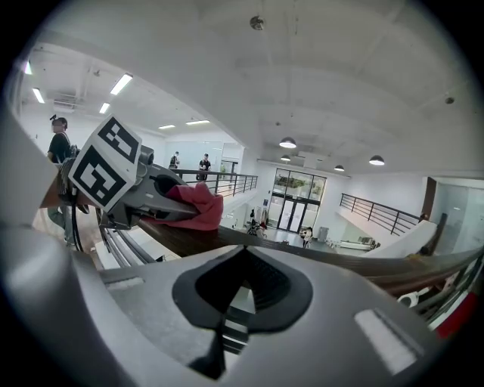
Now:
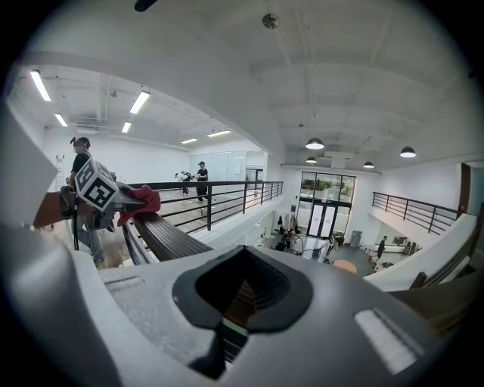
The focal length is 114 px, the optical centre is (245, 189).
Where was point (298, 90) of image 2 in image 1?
[279, 90]
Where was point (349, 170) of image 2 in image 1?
[320, 171]
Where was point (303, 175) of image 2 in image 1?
[277, 172]
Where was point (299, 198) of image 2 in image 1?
[272, 193]
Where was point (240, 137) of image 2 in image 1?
[218, 129]
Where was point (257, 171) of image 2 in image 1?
[233, 163]
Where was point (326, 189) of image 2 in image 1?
[299, 187]
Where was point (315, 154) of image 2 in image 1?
[290, 153]
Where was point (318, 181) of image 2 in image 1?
[291, 179]
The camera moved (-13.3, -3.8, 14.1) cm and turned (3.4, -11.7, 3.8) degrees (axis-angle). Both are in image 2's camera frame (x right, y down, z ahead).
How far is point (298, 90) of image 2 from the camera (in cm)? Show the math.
Match in image 1: (279, 90)
Lens distortion: too large to triangulate
Depth: about 236.4 cm
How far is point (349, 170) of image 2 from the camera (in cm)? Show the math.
Match in image 1: (320, 171)
Lens distortion: too large to triangulate
Depth: about 523.7 cm
